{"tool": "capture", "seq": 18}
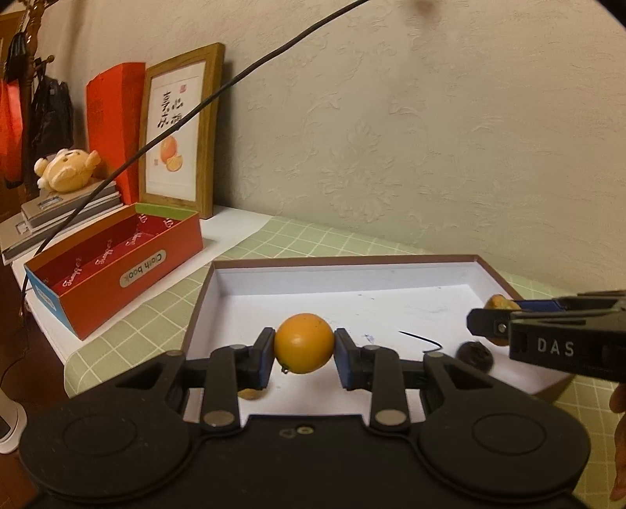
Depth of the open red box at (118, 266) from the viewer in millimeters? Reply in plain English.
The camera is 282 mm from the open red box at (118, 266).
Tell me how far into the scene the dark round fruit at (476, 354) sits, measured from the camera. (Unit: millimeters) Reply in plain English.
220 mm, roughly.
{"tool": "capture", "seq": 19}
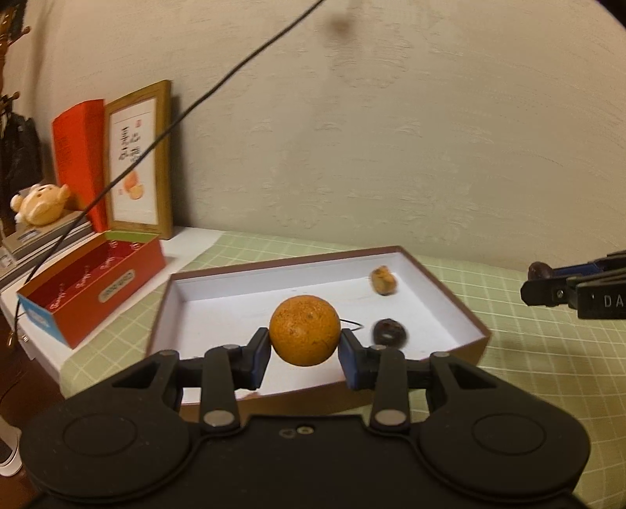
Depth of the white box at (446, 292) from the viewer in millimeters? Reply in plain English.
About 319 mm from the camera.
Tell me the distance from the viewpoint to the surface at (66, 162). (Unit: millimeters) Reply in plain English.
Close to 585 mm.
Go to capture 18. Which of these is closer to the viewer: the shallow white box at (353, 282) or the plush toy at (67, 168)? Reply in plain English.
Closer: the shallow white box
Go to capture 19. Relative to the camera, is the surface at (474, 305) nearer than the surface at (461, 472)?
no
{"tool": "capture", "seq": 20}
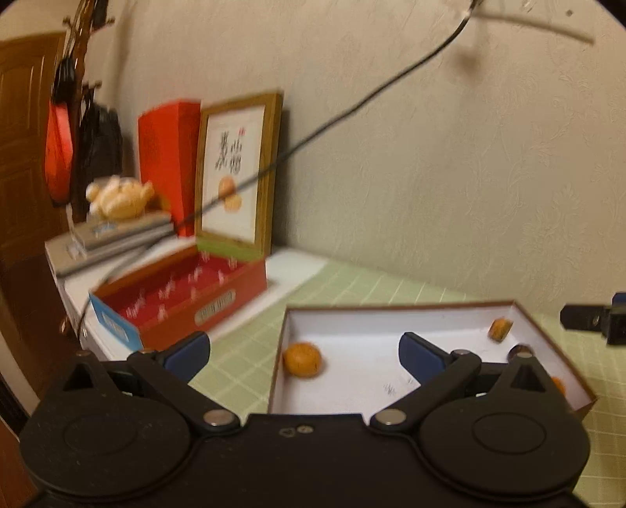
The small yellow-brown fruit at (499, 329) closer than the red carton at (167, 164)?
yes
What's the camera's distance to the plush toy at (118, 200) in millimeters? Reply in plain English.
It's 628 mm away.
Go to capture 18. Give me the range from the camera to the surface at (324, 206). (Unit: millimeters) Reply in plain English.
It's about 512 mm away.
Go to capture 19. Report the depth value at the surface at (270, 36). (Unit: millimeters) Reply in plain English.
That's 401 mm.
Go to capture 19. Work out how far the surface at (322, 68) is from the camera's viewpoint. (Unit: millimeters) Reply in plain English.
Estimated at 411 mm.
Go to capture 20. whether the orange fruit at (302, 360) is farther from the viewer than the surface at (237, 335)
no
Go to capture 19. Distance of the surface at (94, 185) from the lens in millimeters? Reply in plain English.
596 mm, roughly.
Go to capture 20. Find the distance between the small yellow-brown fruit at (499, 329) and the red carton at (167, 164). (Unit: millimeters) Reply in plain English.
Looks like 797 mm.
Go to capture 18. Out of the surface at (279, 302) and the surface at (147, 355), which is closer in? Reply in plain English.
The surface at (147, 355) is nearer the lens.
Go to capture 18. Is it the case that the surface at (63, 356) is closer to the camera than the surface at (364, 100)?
yes
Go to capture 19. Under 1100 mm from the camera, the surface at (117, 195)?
yes
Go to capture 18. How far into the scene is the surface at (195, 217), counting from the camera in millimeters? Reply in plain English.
About 395 mm from the camera.
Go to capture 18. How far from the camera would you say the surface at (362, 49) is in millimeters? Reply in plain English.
Around 353 mm.
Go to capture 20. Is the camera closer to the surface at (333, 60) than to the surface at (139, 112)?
yes
